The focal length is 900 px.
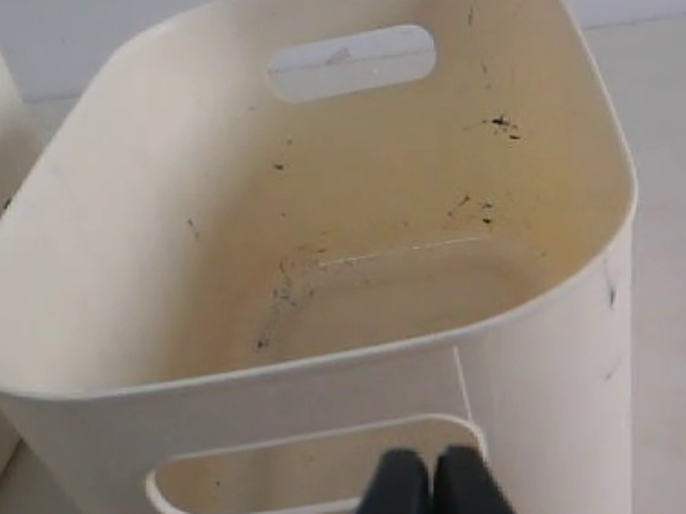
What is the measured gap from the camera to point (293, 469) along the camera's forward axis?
0.351 metres

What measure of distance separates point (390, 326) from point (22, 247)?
178mm

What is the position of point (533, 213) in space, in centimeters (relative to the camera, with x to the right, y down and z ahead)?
(8.6, -2.0, 40.1)

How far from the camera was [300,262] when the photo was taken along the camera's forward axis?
1.488 ft

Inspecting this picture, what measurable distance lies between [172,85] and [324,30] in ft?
0.235

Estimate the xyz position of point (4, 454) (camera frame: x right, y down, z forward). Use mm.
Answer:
(-141, 83, 396)

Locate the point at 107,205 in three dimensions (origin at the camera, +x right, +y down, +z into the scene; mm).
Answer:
(-84, -18, 334)

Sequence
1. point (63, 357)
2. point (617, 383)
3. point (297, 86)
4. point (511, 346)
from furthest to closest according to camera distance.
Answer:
1. point (297, 86)
2. point (63, 357)
3. point (617, 383)
4. point (511, 346)

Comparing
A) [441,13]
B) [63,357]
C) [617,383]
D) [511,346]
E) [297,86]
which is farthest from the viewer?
[297,86]

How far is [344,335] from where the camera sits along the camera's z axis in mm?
410

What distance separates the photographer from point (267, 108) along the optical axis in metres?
0.415

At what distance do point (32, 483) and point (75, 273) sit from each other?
0.128 meters

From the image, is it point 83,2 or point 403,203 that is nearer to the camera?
point 403,203

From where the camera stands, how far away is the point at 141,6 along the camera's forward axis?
0.683 metres

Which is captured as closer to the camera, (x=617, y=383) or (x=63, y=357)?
(x=617, y=383)

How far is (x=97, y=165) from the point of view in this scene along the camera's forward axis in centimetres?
33.4

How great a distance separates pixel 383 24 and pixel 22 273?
18.8 cm

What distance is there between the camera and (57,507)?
1.219 ft

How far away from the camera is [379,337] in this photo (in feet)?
1.319

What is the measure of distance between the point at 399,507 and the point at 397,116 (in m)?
0.321

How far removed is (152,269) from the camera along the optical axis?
367 mm

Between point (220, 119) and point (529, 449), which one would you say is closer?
point (529, 449)

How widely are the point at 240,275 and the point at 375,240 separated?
6.8 centimetres
